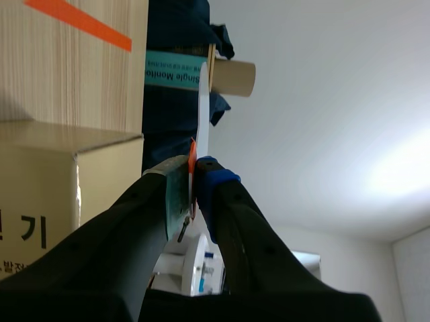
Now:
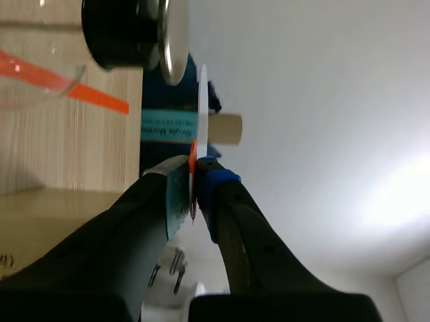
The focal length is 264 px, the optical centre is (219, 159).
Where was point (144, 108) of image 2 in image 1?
[149, 49]
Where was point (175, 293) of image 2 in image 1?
[178, 242]
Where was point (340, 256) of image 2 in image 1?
[342, 220]
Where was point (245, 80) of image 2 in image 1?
[263, 28]
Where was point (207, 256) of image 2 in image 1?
hidden
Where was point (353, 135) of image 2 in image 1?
[373, 97]
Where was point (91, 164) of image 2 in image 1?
[87, 101]
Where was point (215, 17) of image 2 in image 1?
out of view
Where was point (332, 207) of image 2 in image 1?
[340, 171]
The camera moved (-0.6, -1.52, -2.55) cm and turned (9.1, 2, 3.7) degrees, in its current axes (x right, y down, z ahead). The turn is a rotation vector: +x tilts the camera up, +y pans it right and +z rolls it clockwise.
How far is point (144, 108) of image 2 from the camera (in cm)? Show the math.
Match in image 1: (149, 49)
Lens distortion: small
Corrected for the turn = (149, 49) rotated by (-9.1, -2, -3.7) degrees = (137, 99)
Disparity in y = 99 - 108 = -9 px, too small to triangulate
Estimated depth ≈ 57.3 cm
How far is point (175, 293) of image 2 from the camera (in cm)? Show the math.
Match in image 1: (178, 242)
Lens distortion: small
Corrected for the turn = (178, 242) rotated by (-9.1, -2, -3.7) degrees = (173, 295)
Disparity in x = 173 - 175 = -2 px, too small to triangulate
Estimated depth ≈ 222.2 cm
